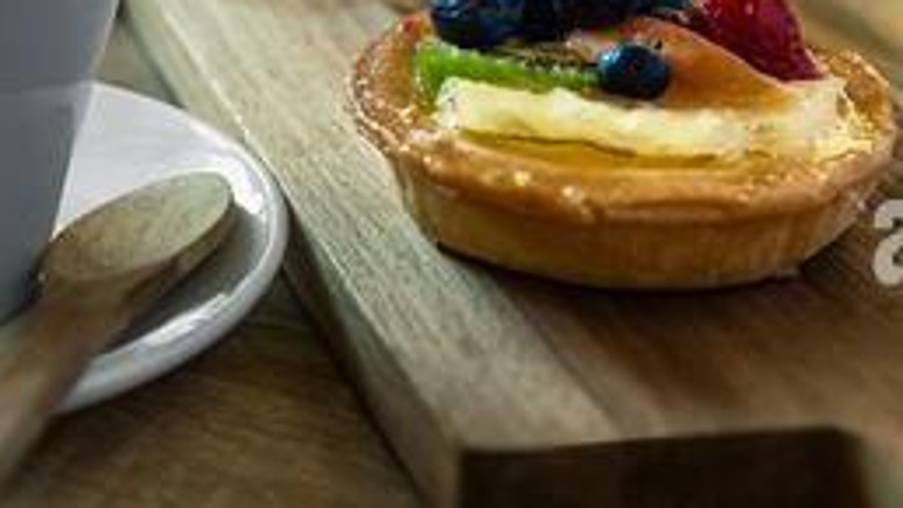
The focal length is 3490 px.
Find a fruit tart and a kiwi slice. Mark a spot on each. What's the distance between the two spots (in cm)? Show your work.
Fruit tart: at (624, 120), depth: about 53.8 cm
Kiwi slice: at (495, 68), depth: about 55.3 cm
Difference in the image plane: about 2.1 cm
Depth difference = 55.3 - 53.8 = 1.5 cm
Distance = sqrt(difference in the image plane^2 + depth difference^2) = sqrt(2.1^2 + 1.5^2) = 2.6 cm
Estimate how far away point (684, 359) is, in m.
0.513
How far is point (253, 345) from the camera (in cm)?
53.6
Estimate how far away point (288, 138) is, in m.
0.594
